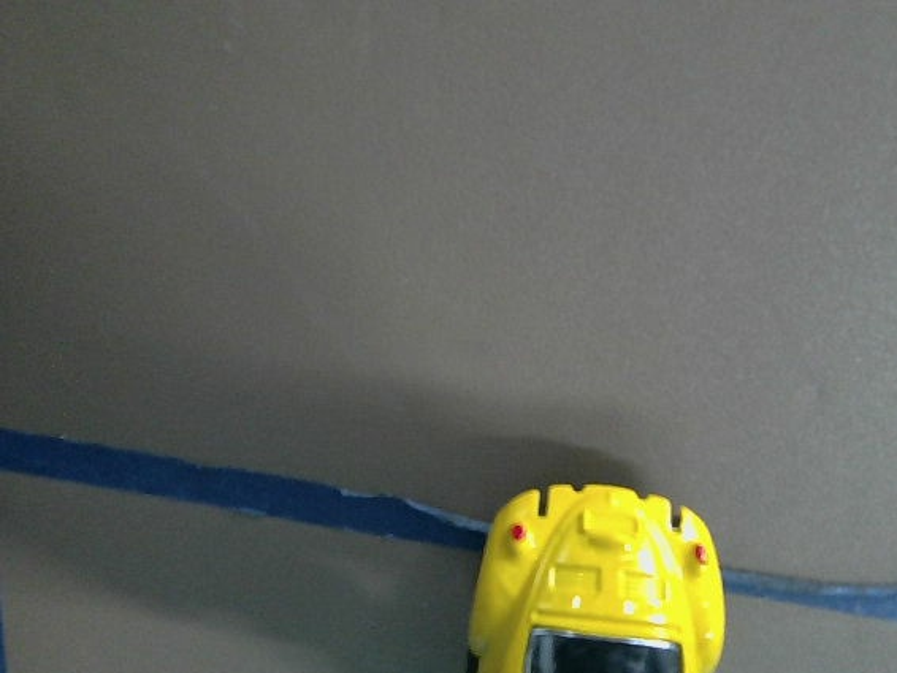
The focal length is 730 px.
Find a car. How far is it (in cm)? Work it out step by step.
Position in the image: (596, 626)
Endpoints: (469, 622), (725, 622)
Apparent size = 725 - 469 = 256 px
Real size ~ 4.7 cm
Depth = focal length * real size / apparent size = 730 * 4.7 / 256 = 13.4 cm
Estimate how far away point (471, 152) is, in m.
0.134
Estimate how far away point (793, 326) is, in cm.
14.1
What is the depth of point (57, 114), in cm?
13.6
